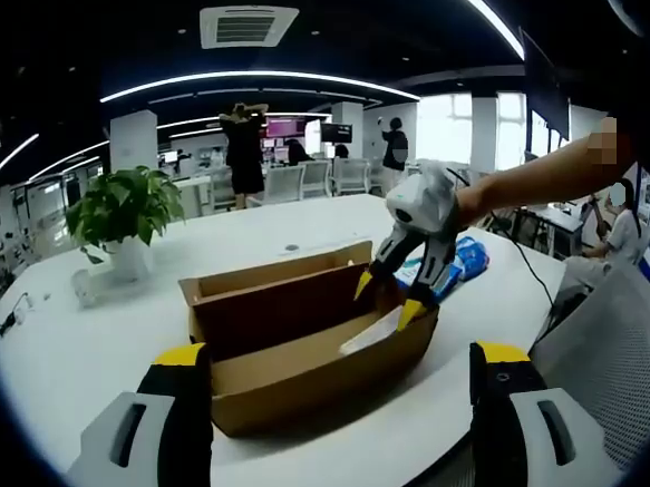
Q1. Which of the spot at column 487, row 317 and the spot at column 486, row 278 is at the front, depth-wise?
A1. The spot at column 487, row 317 is closest.

Q2. Depth of the blue wrapped pack at column 459, row 262 from the viewer?
A2. The blue wrapped pack at column 459, row 262 sits about 470 mm away.

Q3. How far away does the spot at column 293, row 60 sit from the point where this was shot?
A3. Maybe 3456 mm.

